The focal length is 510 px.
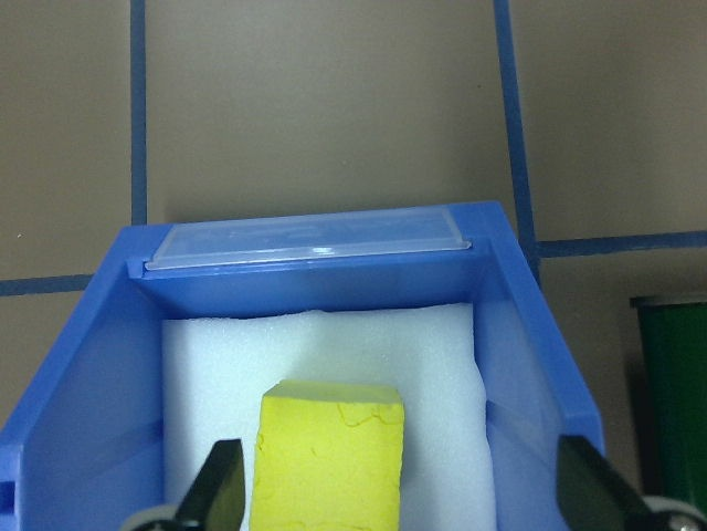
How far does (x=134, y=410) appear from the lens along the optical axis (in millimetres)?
247

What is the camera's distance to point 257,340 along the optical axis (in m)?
0.278

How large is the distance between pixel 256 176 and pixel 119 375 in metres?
0.146

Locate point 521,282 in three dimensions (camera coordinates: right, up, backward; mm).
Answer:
(70, -7, -218)

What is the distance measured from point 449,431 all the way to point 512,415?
0.168ft

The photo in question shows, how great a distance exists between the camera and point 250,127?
32.7cm

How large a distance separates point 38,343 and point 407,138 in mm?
261

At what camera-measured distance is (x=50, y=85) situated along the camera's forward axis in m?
0.336

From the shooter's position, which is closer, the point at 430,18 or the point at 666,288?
the point at 666,288

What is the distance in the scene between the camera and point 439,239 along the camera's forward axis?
0.246 m

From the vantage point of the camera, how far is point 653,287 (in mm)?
305

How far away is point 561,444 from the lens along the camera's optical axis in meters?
0.137

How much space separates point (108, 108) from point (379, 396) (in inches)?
10.07

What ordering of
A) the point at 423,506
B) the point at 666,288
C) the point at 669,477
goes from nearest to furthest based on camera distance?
the point at 669,477
the point at 423,506
the point at 666,288

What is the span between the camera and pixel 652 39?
1.065ft

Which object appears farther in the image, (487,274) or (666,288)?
(666,288)

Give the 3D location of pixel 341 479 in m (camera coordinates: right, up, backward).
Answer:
(-0.007, -0.087, -0.209)

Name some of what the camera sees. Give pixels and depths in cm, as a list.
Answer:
- yellow block (329, 456): 21.0 cm
